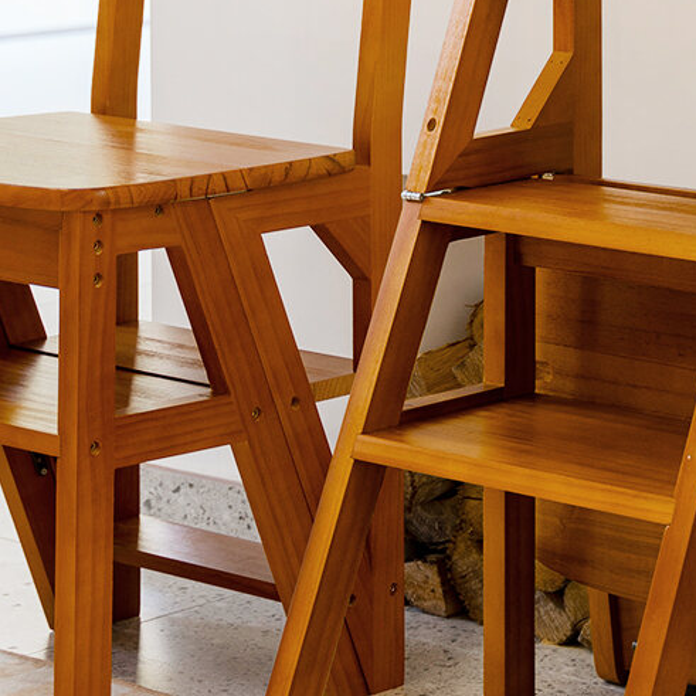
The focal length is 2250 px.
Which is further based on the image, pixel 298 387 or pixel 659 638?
pixel 298 387

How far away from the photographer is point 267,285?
87.0 inches

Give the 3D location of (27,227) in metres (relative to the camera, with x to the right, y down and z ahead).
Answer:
(-0.29, -0.11, 2.07)

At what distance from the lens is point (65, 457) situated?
2051 mm

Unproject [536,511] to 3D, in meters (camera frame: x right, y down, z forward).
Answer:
(0.20, 0.17, 2.37)

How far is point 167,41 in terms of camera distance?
9.64ft

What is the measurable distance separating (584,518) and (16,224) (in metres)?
0.66

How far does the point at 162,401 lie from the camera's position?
222cm

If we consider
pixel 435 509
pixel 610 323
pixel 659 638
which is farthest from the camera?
pixel 435 509

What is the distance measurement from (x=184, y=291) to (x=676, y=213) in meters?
0.49

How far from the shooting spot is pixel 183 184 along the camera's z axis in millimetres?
2090

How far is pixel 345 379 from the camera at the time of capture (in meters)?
2.38

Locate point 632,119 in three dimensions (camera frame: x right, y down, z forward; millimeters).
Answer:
(324, -259, 2539)

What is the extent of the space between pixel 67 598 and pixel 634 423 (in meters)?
0.55

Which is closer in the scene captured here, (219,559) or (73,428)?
(73,428)

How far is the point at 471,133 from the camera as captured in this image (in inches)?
82.4

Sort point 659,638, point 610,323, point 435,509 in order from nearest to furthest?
point 659,638 < point 610,323 < point 435,509

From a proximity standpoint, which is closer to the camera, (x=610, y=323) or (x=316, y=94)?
(x=610, y=323)

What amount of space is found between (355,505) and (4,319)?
0.57m

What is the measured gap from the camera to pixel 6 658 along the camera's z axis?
2.49 m

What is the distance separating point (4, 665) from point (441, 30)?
0.90 m

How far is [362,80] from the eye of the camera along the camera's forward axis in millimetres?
2298

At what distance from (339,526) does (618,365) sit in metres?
0.36
